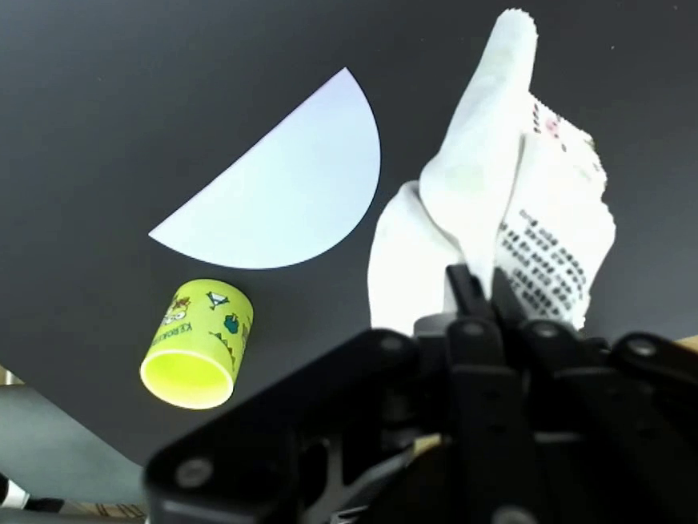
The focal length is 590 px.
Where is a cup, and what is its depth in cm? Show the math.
Pixel: (195, 352)
Endpoints: (174, 405), (229, 284)
Span in the image = √((229 - 174)² + (405 - 284)²) = 133 px
Real span ≈ 12.8 cm
Distance = focal length × real span / span in the image = 590 × 12.8 / 133 = 56.8 cm
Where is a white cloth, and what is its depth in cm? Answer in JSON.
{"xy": [501, 208], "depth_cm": 16.6}
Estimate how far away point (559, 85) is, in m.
0.45
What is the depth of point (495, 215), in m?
0.17
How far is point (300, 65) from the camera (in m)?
0.45
